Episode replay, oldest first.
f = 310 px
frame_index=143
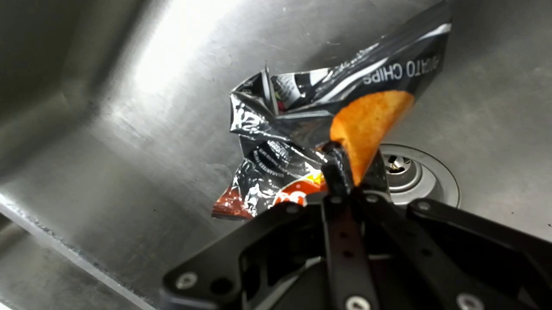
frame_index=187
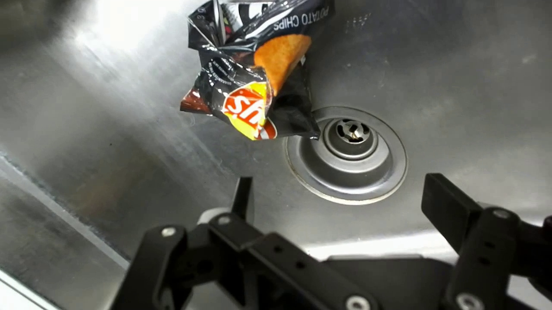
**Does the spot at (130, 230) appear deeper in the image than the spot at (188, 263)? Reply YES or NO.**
YES

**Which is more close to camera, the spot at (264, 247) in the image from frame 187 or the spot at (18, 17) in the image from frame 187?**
spot at (264, 247) in the image from frame 187

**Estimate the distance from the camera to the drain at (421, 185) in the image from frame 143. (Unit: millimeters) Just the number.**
300

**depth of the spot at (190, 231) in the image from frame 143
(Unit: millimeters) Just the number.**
338

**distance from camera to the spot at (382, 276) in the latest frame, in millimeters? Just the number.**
86

